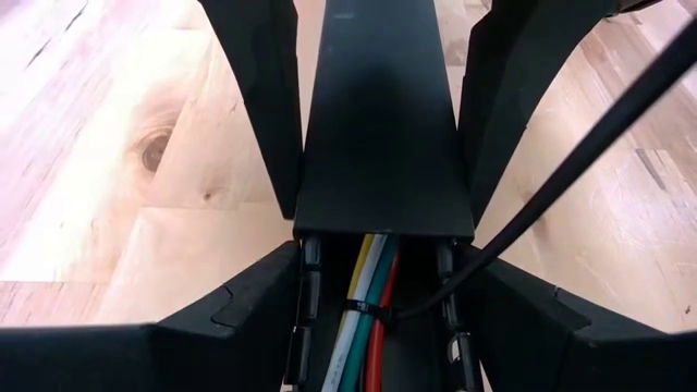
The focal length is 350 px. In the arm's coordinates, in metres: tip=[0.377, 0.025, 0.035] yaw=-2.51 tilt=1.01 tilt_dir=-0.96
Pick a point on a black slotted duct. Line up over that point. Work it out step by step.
Black slotted duct: at (310, 274)
Where the gripper would land: (383, 260)
Error right in the image ≈ -0.021 m
Error up in the image ≈ -0.009 m
Image right, in the arm's axes = (cos(yaw), sin(yaw)) = (cos(-2.51), sin(-2.51)) = (-0.807, -0.590)
Image up, in the arm's axes = (-sin(yaw), cos(yaw)) = (0.590, -0.807)
Move = error right × image right + error up × image up = -0.021 × (-0.807, -0.590) + (-0.009) × (0.590, -0.807) = (0.012, 0.020) m
Goal = tip + move = (0.377, 0.025) + (0.012, 0.020) = (0.389, 0.045) m
Distance to move = √(0.012² + 0.020²) = 0.023 m
Lined up before moving (within 0.02 m)? 0.023 ≥ 0.02, so no
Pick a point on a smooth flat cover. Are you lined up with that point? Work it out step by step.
Smooth flat cover: at (381, 121)
Where the gripper would land: (383, 260)
Error right in the image ≈ 0.000 m
Error up in the image ≈ 0.044 m
Image right, in the arm's axes = (cos(yaw), sin(yaw)) = (cos(-2.51), sin(-2.51)) = (-0.807, -0.590)
Image up, in the arm's axes = (-sin(yaw), cos(yaw)) = (0.590, -0.807)
Move = error right × image right + error up × image up = 0.000 × (-0.807, -0.590) + 0.044 × (0.590, -0.807) = (0.026, -0.036) m
Goal = tip + move = (0.377, 0.025) + (0.026, -0.036) = (0.403, -0.011) m
Distance to move = √(0.026² + (-0.036)²) = 0.044 m
Lined up (within 0.02 m)? 0.044 ≥ 0.02, so no
